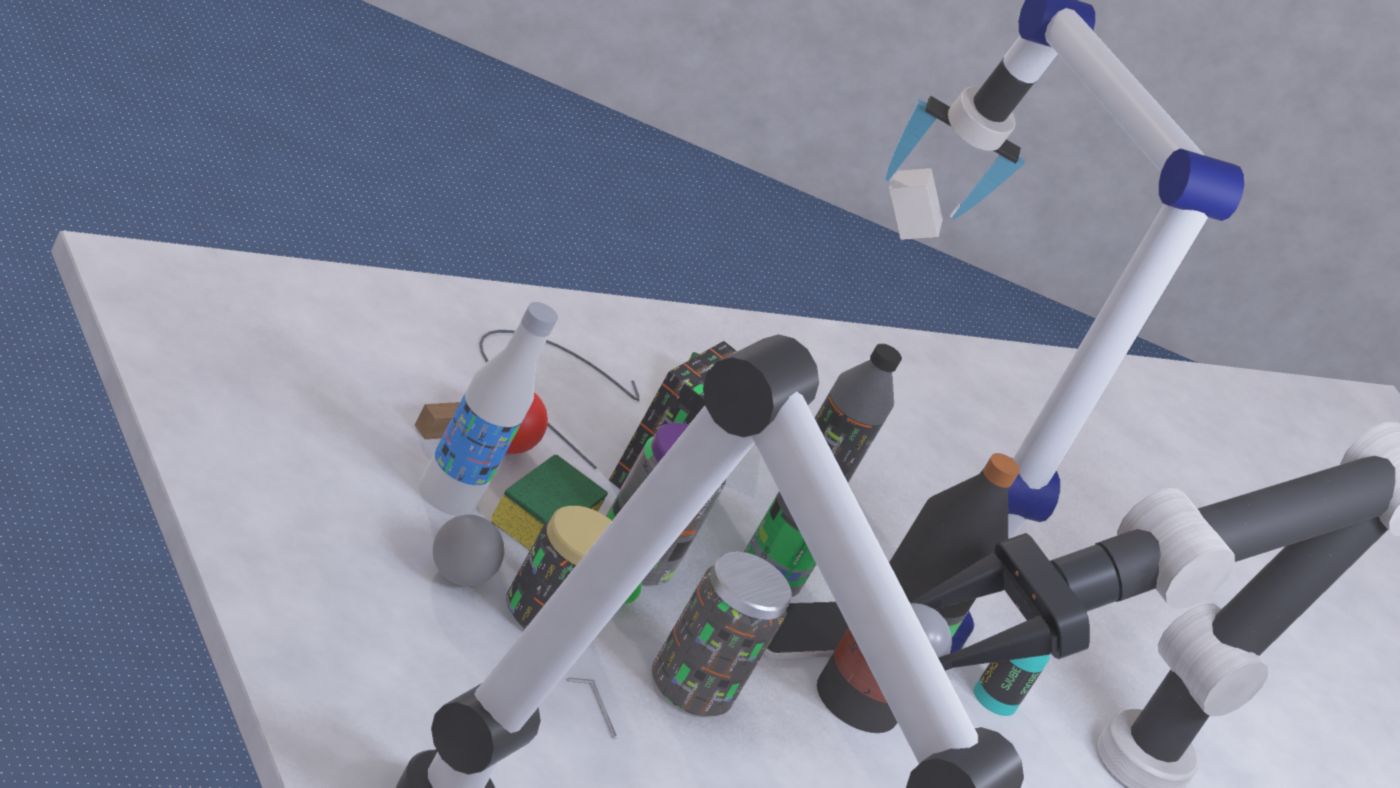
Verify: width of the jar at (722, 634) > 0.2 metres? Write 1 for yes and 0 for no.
0
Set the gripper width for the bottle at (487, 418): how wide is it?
My estimate is 0.06 metres.
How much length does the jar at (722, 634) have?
My estimate is 0.16 metres.
